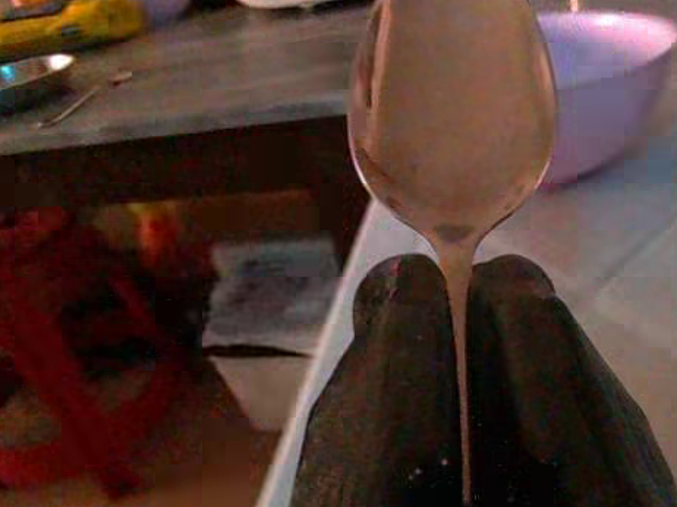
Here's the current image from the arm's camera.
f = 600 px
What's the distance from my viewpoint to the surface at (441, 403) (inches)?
2.5 in.
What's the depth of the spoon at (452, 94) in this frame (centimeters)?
11.1 cm.
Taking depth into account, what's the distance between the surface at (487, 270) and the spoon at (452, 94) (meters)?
0.037 m.
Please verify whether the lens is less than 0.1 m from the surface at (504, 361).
Yes.
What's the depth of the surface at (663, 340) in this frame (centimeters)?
17.3 cm.
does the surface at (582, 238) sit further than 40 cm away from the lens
No.
